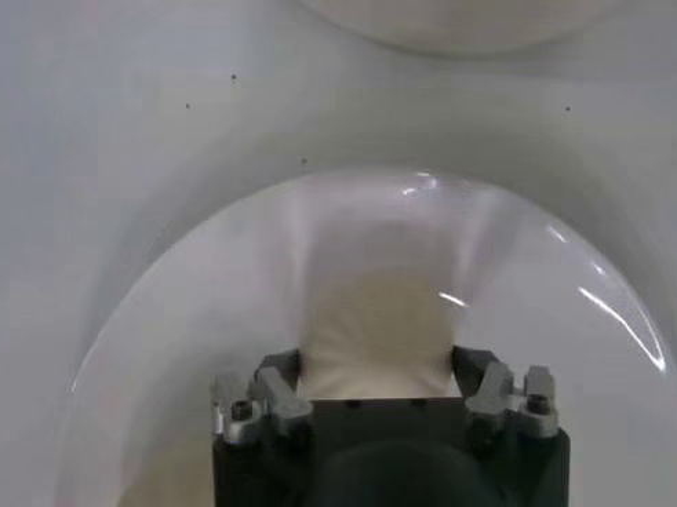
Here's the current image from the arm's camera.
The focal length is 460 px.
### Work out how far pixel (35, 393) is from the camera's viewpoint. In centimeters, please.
I'd estimate 24.6 centimeters.

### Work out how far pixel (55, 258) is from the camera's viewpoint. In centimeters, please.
I'd estimate 25.0 centimeters.

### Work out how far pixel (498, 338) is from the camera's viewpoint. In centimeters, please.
I'd estimate 24.3 centimeters.

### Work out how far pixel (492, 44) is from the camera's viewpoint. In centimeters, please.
I'd estimate 25.3 centimeters.

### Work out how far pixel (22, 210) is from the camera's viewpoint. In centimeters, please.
I'd estimate 25.2 centimeters.

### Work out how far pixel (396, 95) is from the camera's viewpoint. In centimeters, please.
I'd estimate 25.6 centimeters.

